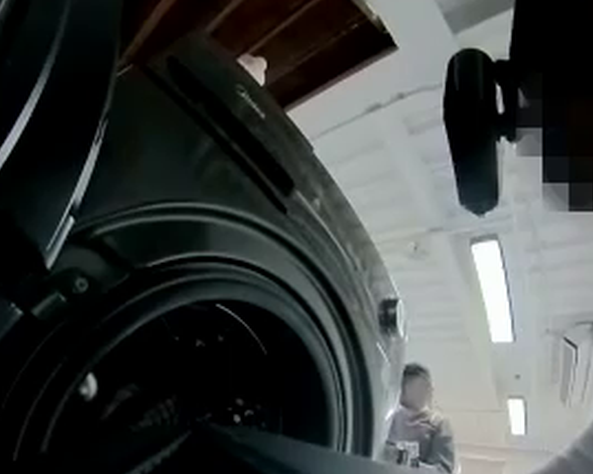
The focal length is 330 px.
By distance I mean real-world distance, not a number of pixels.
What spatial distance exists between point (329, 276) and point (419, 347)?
144.58 inches

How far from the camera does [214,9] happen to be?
141.1 cm

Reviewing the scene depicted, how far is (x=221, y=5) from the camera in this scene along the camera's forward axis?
54.78 inches

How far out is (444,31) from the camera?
146.2 centimetres

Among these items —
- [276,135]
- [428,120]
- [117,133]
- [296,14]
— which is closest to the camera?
[117,133]

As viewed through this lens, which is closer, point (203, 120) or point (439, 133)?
point (203, 120)

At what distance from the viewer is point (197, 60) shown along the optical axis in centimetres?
31.5

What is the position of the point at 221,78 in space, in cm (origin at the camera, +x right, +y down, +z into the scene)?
(-7.1, -17.1, 33.3)

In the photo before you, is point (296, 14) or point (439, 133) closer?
point (296, 14)

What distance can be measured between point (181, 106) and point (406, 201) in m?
2.333

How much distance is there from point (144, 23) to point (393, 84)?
50.59 inches

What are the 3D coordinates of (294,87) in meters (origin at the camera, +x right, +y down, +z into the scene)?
(0.020, -0.923, 2.025)

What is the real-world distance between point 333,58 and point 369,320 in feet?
5.740

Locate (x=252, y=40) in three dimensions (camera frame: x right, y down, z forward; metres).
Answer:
(-0.177, -1.030, 1.630)

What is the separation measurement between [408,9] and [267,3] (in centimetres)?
65.1

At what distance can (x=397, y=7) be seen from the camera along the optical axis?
1442 millimetres

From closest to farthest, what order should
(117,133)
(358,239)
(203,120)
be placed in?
1. (117,133)
2. (203,120)
3. (358,239)

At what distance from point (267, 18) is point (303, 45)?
10.16 inches

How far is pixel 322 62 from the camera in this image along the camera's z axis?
185.7cm

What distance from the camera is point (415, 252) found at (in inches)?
107.92

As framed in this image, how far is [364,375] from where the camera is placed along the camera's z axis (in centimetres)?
43.4

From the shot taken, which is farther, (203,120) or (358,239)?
(358,239)

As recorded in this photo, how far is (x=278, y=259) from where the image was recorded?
33.8 cm
